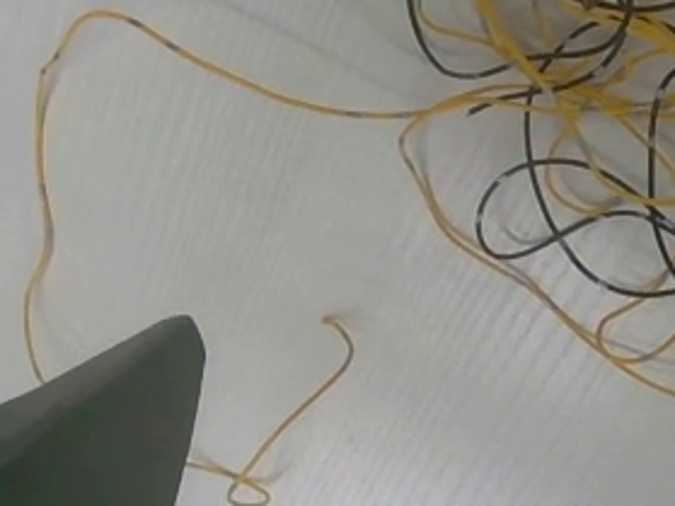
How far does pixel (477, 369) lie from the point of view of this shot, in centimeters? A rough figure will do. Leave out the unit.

28

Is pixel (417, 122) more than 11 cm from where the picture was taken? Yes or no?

yes

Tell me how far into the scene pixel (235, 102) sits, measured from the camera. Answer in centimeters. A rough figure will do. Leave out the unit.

28

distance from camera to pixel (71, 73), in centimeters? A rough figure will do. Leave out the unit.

30

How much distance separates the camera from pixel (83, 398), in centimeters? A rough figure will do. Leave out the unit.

11

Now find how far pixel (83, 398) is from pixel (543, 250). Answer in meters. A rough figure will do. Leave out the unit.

0.18

